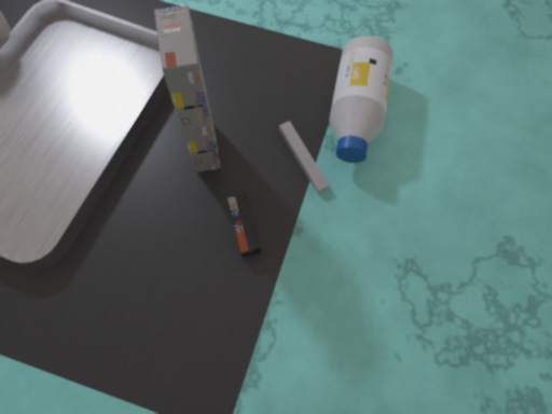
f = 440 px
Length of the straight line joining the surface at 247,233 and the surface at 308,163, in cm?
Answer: roughly 9.8 cm
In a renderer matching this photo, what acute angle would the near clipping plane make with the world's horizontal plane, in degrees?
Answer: roughly 22 deg
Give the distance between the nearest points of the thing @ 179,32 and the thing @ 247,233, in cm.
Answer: roughly 4.2 cm
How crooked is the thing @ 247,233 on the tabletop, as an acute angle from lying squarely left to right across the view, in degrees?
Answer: roughly 75 deg
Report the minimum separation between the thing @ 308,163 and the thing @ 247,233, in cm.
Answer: roughly 6.6 cm
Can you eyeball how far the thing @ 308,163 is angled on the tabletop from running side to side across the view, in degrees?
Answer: roughly 63 deg
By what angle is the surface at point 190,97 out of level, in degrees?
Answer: roughly 90 deg
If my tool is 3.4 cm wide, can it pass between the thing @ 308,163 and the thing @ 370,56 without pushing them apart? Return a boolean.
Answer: false
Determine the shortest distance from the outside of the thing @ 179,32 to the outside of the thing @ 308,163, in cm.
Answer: roughly 6.8 cm
